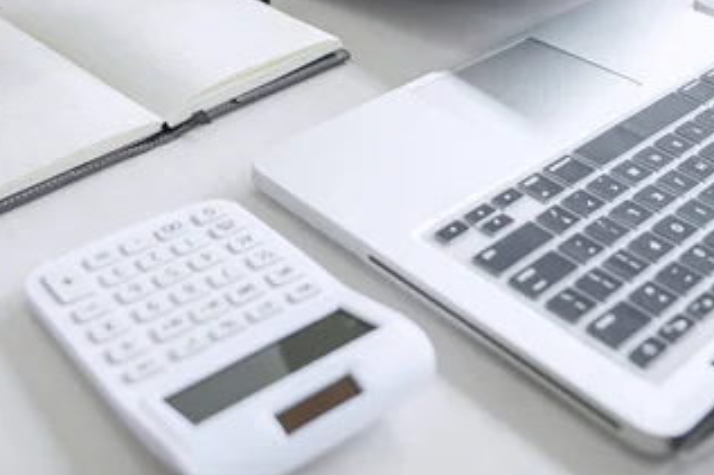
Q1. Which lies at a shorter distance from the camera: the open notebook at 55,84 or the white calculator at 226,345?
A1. The white calculator, by the look of it.

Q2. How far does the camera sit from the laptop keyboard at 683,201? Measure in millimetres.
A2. Depth: 593 millimetres.

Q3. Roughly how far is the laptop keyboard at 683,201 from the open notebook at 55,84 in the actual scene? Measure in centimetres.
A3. 33.6 centimetres

